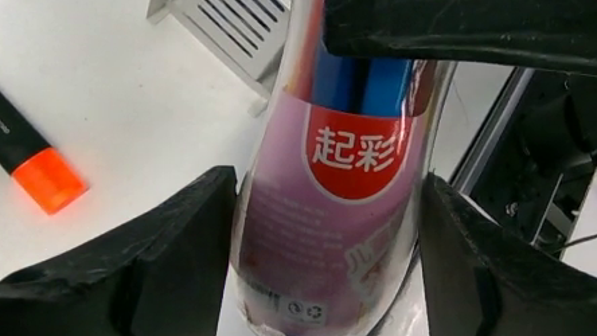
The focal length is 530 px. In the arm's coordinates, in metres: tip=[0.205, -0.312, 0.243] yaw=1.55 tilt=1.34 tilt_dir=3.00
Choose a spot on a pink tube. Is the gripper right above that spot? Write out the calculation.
Pink tube: at (336, 203)
Where the gripper would land: (325, 184)
Gap right in the image ≈ -0.009 m (measured in the arm's xy plane; from this camera angle, the point appears right of the landing spot)
Gap up in the image ≈ -0.014 m
Image right, in the arm's axes = (cos(yaw), sin(yaw)) = (cos(1.55), sin(1.55)) = (0.021, 1.000)
Image up, in the arm's axes = (-sin(yaw), cos(yaw)) = (-1.000, 0.021)
Move = gap right × image right + gap up × image up = -0.009 × (0.021, 1.000) + (-0.014) × (-1.000, 0.021) = (0.014, -0.009) m
Target = tip + move = (0.205, -0.312) + (0.014, -0.009) = (0.219, -0.321) m
Length of the move = √(0.014² + (-0.009)²) = 0.017 m
Lined up (within 0.02 m)? 0.017 < 0.02, so yes
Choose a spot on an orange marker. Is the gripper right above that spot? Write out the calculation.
Orange marker: at (10, 136)
Where the gripper would land: (325, 184)
Gap right in the image ≈ -0.112 m
Gap up in the image ≈ 0.073 m
Image right, in the arm's axes = (cos(yaw), sin(yaw)) = (cos(1.55), sin(1.55)) = (0.021, 1.000)
Image up, in the arm's axes = (-sin(yaw), cos(yaw)) = (-1.000, 0.021)
Move = gap right × image right + gap up × image up = -0.112 × (0.021, 1.000) + 0.073 × (-1.000, 0.021) = (-0.075, -0.110) m
Target = tip + move = (0.205, -0.312) + (-0.075, -0.110) = (0.130, -0.422) m
Length of the move = √((-0.075)² + (-0.110)²) = 0.133 m
Lined up (within 0.02 m)? 0.133 ≥ 0.02, so no
